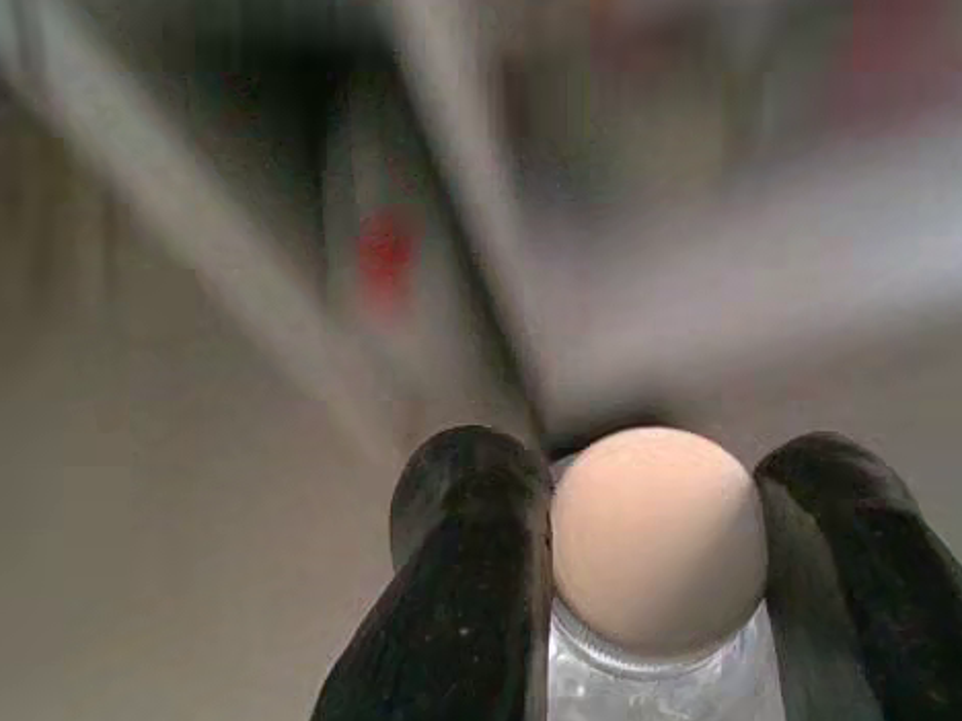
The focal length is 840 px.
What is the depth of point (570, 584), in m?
0.092
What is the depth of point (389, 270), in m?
0.584
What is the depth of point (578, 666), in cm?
10.4
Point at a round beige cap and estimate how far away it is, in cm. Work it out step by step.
Pixel: (656, 539)
Edge pixels: (651, 427), (665, 655)
Span in the image = √((665 − 651)² + (655 − 427)²) = 228 px
Real span ≈ 2.7 cm
Depth = focal length × real span ÷ span in the image = 840 × 2.7 ÷ 228 = 9.9 cm
